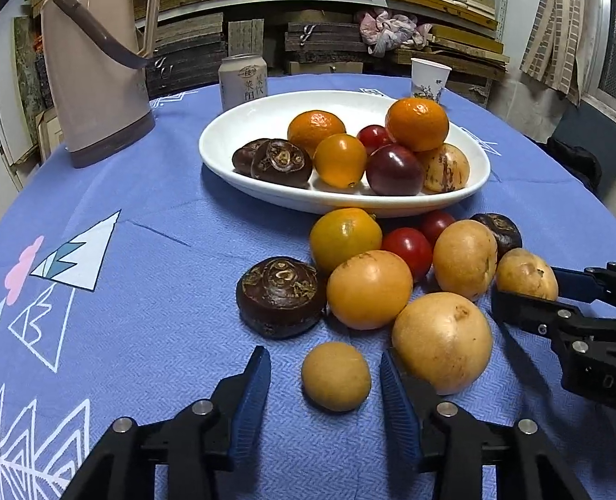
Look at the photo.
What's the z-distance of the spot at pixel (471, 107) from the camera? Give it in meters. About 0.452 m
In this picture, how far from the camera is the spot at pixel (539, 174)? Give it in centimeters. About 27.4 cm
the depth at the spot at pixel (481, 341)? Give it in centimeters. About 9.1 cm
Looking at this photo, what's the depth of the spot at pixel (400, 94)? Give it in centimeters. About 46.7 cm
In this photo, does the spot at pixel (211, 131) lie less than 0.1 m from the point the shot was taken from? No
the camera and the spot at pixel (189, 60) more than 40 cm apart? Yes
